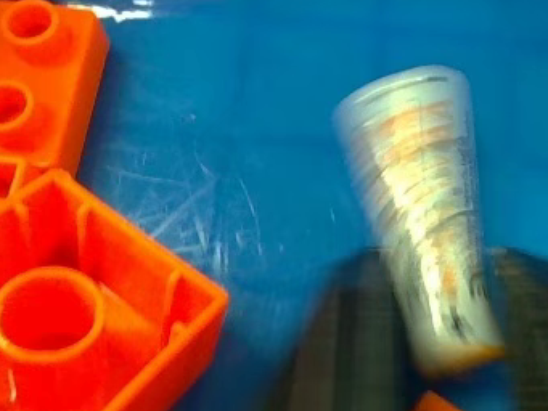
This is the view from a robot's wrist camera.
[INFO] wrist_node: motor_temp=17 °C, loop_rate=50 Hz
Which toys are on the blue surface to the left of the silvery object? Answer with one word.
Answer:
Bricks
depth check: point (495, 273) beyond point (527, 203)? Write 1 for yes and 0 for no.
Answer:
0
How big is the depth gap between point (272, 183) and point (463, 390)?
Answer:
That's about 1.0 in.
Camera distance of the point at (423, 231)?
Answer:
Roughly 3.7 in.
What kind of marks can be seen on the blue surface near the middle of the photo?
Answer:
It has thin, pale scratches running in different directions.
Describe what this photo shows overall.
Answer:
Bright orange plastic toy bricks lie on a blue surface at the left. On the right is a blurred, silvery, roughly cylindrical object with orange markings, and dark blurred shapes are at the bottom edge.
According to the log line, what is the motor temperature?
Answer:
17 °C
